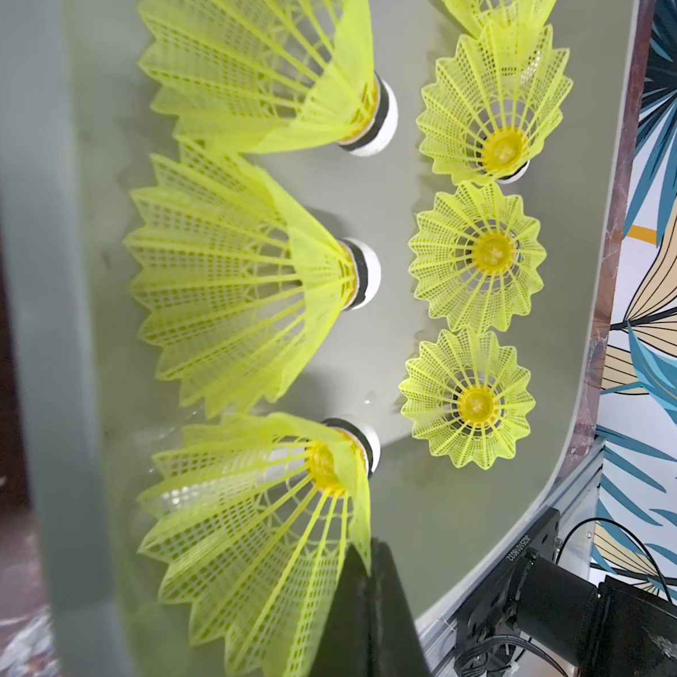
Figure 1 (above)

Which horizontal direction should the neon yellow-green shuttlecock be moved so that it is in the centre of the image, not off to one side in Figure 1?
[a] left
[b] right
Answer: [a] left
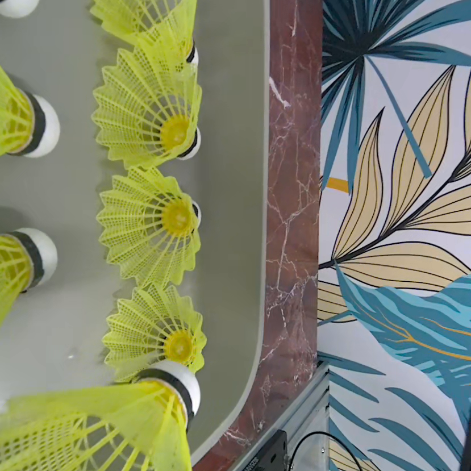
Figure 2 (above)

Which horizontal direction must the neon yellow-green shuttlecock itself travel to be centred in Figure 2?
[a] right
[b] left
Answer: [a] right
